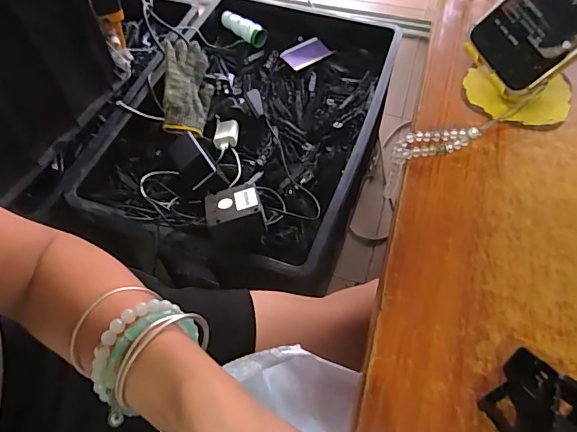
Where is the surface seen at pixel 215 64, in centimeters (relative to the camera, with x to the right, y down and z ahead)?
(-15.0, -31.1, 94.2)

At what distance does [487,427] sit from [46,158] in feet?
2.364

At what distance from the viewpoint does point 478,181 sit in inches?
14.28

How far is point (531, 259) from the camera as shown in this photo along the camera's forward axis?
0.325 meters

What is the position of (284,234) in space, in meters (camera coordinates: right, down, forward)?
(-0.006, 0.028, 0.729)

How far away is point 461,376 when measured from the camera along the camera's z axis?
0.283 m

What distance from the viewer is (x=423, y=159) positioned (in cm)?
37.2

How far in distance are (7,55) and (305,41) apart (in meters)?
0.570

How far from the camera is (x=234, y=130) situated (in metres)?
0.845

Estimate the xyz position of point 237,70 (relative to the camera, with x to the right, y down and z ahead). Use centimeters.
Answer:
(-10.6, -30.2, 95.3)

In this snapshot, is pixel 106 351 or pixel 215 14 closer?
pixel 106 351

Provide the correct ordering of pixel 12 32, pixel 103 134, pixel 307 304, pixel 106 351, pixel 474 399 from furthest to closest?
pixel 103 134 > pixel 12 32 > pixel 307 304 > pixel 474 399 > pixel 106 351

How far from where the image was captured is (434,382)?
0.922 feet

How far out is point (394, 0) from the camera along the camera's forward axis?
4.945ft

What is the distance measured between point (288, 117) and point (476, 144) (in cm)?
54.2

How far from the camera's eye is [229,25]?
99.1 centimetres

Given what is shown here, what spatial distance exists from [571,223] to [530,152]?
0.226 feet

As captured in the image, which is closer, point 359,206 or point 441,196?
point 441,196

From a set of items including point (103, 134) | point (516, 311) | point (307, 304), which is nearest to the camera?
point (516, 311)

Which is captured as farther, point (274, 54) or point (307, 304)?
point (274, 54)

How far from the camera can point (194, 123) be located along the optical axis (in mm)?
829

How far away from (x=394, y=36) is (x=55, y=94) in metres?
0.638

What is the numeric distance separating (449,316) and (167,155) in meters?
0.624
